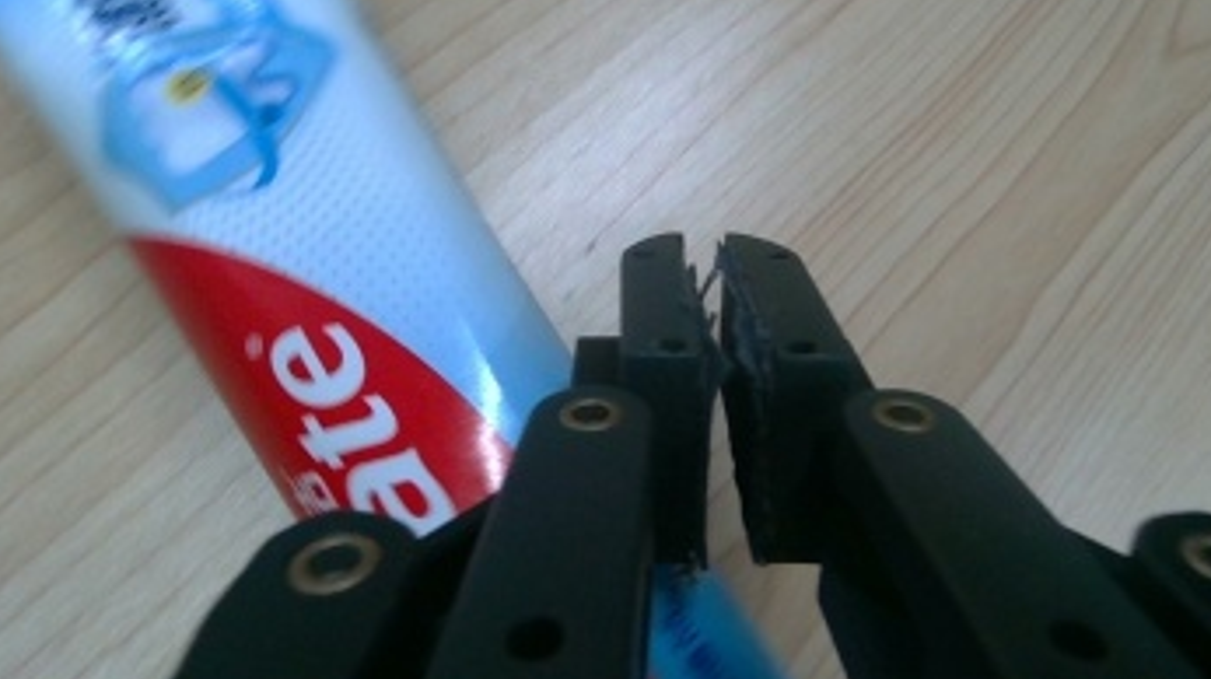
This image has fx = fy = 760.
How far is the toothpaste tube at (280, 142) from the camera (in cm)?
9.8
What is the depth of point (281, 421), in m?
0.093
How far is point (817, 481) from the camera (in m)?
0.081
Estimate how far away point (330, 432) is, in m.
0.092
